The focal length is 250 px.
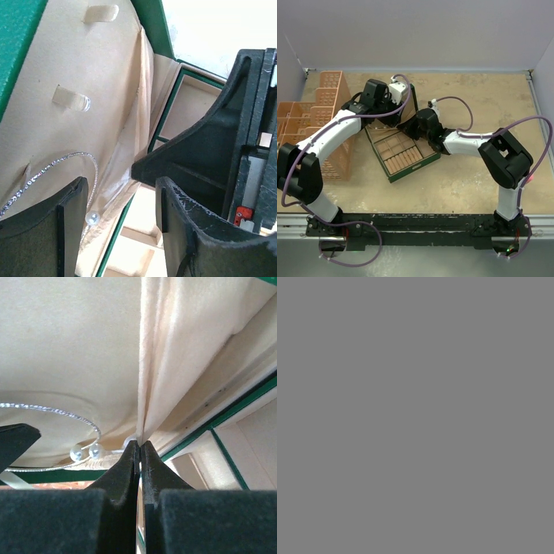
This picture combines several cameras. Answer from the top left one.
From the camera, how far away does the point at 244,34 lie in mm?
286

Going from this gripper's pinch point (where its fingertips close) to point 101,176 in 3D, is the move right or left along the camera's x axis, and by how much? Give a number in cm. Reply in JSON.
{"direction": "left", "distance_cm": 2.3}

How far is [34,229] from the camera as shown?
7.1 cm

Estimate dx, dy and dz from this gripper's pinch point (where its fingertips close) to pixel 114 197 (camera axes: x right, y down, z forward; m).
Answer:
(-0.011, 0.022, 0.055)

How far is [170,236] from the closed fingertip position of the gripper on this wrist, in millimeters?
52

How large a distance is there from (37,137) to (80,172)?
0.197ft

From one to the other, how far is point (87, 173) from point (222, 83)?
0.509 feet

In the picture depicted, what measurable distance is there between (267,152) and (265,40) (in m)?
0.216

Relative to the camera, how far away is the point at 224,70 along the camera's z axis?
11.29 inches

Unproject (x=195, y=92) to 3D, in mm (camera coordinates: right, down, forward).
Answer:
(55, -45, 242)

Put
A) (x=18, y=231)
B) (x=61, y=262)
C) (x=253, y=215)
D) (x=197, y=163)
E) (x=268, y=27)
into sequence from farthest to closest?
(x=268, y=27) > (x=197, y=163) > (x=253, y=215) > (x=61, y=262) > (x=18, y=231)

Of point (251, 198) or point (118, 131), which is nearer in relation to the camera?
point (251, 198)

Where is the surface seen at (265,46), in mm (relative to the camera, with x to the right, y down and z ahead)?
(147, -107, 287)

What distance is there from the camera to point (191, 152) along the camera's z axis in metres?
0.160

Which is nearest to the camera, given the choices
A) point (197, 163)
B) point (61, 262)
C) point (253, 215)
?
point (61, 262)

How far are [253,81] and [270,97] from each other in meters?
0.012

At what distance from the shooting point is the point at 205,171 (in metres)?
0.157

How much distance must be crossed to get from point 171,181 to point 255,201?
0.044 m

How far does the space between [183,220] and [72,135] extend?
0.083m

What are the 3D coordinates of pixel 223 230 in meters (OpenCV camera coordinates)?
(0.025, 0.027, 0.072)

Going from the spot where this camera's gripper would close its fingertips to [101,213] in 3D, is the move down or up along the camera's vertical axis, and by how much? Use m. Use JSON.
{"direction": "down", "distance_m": 0.034}

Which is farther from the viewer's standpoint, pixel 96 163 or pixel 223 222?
pixel 96 163

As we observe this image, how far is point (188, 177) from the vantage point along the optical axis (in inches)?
6.47

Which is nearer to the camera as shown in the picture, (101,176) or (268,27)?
(101,176)

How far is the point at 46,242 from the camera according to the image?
0.253 feet

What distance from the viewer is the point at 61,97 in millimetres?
114

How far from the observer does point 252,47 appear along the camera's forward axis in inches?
11.50
